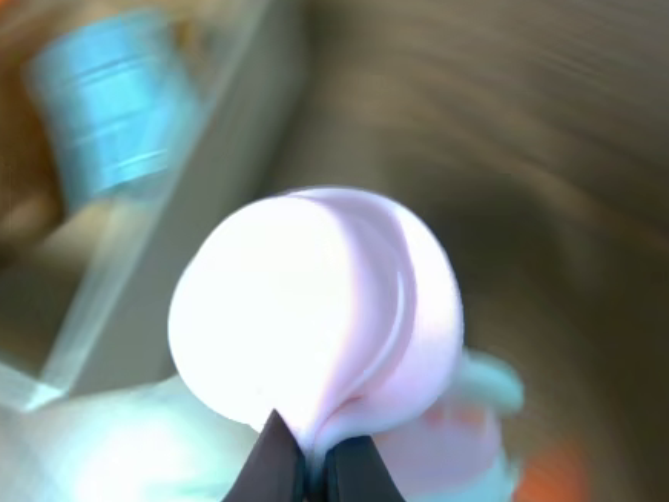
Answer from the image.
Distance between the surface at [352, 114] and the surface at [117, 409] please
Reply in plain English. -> They're about 8.0 in apart.
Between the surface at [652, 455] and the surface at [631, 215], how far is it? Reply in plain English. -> It comes to 4.7 in.
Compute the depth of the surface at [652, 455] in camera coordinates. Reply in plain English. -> Maybe 9.7 in.
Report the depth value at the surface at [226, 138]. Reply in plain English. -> 11.0 in from the camera.
